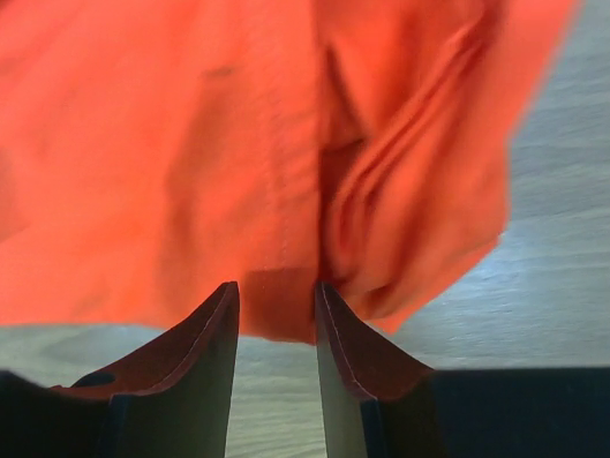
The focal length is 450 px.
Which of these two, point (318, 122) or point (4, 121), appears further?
point (4, 121)

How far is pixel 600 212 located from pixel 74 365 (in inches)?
9.35

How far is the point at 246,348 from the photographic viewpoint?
0.202m

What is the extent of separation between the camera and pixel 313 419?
207 millimetres

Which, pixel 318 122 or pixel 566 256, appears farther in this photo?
pixel 566 256

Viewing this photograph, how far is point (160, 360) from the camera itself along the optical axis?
84 millimetres

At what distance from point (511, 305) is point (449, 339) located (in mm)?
29

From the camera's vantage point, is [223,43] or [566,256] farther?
[566,256]

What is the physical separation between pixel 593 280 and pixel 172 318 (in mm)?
169

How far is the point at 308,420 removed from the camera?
20.7cm

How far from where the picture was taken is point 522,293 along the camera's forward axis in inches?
7.21

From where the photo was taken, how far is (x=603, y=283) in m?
0.179

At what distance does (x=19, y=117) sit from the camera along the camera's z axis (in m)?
0.175

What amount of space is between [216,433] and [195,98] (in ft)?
0.354

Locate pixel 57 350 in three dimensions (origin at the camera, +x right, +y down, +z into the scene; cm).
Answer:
(-11.9, 5.8, 21.2)

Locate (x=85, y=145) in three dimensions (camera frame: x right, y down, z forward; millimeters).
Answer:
(-87, -33, 177)

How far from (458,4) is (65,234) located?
0.174 metres

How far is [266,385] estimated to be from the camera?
205 mm

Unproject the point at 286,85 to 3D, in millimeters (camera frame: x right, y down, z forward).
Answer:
(-6, -47, 150)

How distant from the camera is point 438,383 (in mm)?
34

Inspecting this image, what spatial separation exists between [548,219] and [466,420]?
16.6 centimetres
